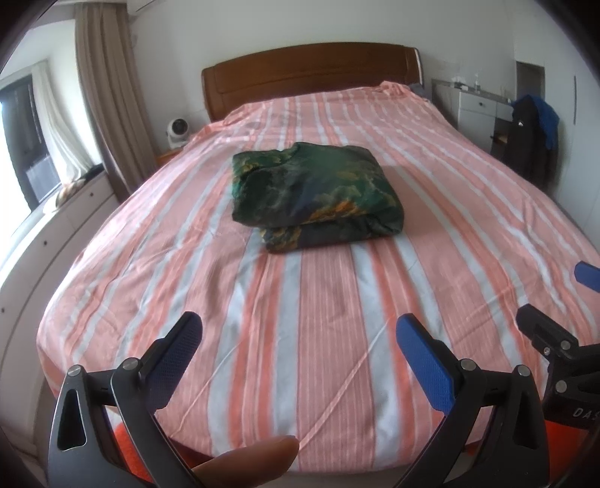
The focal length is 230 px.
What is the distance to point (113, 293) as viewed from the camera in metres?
0.357

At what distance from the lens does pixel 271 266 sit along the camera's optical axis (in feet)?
1.214

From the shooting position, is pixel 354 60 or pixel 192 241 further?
pixel 354 60

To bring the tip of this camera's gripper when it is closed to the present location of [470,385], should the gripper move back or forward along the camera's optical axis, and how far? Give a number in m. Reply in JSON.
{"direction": "back", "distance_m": 0.079}

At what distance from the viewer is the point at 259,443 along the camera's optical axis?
17.2cm

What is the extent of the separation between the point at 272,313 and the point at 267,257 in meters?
0.114

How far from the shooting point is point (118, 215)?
2.265 ft

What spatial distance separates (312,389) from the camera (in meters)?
0.219

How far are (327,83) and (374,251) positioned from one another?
5.406 feet

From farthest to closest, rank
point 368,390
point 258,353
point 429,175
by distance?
point 429,175, point 258,353, point 368,390

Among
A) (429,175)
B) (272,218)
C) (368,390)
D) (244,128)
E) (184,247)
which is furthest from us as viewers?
(244,128)

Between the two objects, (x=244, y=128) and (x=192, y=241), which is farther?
(x=244, y=128)

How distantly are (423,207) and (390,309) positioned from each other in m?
0.273

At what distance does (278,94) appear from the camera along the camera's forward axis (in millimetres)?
1501

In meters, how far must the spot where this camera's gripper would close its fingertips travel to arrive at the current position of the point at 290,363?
0.150

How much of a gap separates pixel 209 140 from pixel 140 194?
63.4 centimetres

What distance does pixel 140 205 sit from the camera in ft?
2.231

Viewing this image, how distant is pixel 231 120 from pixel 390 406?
1.880 meters

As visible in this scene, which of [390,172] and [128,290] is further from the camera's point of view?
[390,172]

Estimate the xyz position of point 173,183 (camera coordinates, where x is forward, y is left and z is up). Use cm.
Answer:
(70.6, 43.5, 23.3)

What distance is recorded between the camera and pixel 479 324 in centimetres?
22.6

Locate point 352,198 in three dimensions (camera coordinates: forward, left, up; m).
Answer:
(0.326, -0.080, 0.076)

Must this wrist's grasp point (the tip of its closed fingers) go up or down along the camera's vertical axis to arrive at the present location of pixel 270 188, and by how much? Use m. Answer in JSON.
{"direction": "up", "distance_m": 0.126}

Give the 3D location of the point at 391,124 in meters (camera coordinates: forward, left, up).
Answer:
(1.011, -0.492, 0.657)

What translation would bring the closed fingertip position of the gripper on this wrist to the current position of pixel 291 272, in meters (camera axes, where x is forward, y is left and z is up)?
(0.223, 0.008, 0.001)

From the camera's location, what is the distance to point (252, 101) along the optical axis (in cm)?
155.7

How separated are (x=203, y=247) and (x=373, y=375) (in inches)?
14.72
